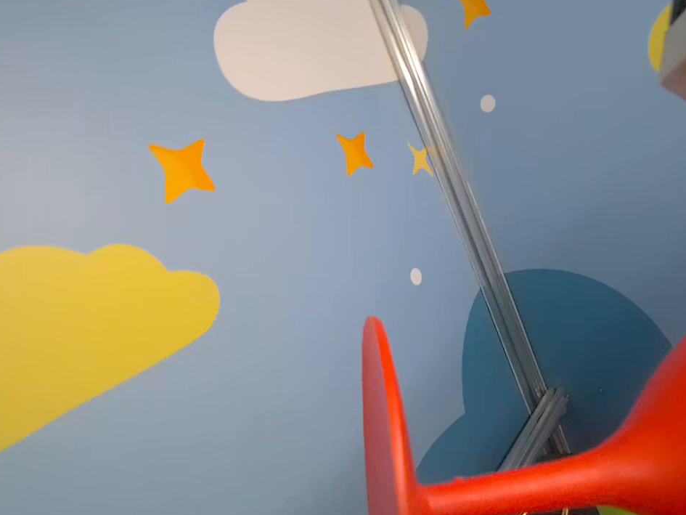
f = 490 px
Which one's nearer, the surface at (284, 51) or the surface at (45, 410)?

the surface at (45, 410)

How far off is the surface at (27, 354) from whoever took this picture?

41.8 cm

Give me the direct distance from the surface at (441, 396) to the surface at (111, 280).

46.3 cm

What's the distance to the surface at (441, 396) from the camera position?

71.3 cm

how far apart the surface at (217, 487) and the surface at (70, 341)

18.2 cm

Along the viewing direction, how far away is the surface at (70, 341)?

43.8 cm

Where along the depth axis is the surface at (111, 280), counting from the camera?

46.5 cm

